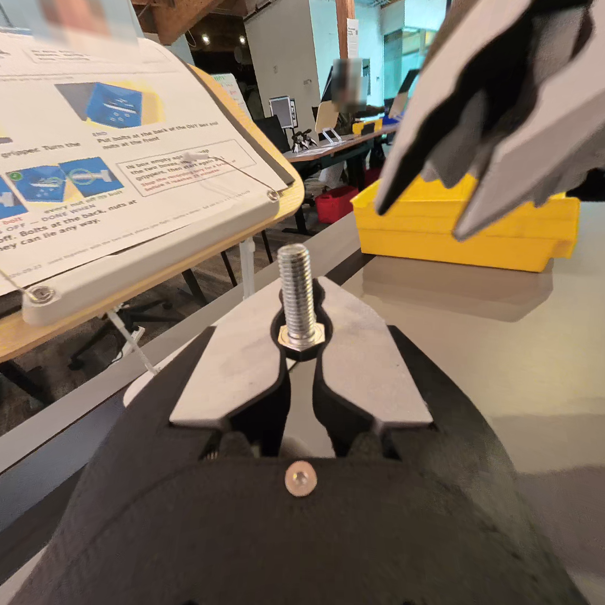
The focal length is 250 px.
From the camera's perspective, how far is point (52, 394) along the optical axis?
1.409 meters

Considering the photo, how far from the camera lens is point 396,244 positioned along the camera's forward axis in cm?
43.9

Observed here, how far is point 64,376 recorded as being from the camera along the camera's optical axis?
59.35 inches

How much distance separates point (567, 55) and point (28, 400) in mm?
2166

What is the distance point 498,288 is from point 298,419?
0.315m

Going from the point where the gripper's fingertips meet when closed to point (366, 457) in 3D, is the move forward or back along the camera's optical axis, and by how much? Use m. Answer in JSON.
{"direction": "back", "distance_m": 0.087}

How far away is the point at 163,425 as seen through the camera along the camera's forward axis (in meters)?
0.062

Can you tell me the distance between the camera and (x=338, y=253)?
520 millimetres

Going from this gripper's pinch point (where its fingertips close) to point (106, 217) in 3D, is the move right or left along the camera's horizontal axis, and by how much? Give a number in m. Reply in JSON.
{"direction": "left", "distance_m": 0.151}

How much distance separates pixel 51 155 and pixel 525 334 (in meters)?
0.469

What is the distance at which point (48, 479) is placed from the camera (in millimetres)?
245

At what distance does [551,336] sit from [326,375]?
12.60 inches

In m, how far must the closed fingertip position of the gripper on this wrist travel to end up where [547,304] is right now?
0.335

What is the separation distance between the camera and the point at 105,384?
0.337 metres

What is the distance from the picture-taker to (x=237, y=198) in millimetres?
250

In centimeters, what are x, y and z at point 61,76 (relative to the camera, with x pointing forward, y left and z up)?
(22.7, 21.6, 20.3)

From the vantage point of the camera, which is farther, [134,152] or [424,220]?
[424,220]

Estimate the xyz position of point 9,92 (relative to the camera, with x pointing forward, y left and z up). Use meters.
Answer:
(0.204, 0.235, 0.168)

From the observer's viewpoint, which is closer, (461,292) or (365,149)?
(461,292)

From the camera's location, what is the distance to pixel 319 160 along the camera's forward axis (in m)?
2.215

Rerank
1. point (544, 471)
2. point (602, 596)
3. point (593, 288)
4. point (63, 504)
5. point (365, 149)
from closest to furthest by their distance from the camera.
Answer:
point (602, 596) → point (544, 471) → point (63, 504) → point (593, 288) → point (365, 149)

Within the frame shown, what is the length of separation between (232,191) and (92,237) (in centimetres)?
12.4

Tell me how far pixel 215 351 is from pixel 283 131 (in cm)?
352.5

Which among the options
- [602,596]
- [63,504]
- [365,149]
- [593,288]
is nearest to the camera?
[602,596]

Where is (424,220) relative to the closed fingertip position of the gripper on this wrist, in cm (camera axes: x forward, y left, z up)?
(24.2, -18.5, 11.3)

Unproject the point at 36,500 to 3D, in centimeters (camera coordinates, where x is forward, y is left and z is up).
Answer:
(23.0, 24.2, -17.9)

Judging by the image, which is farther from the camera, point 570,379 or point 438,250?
point 438,250
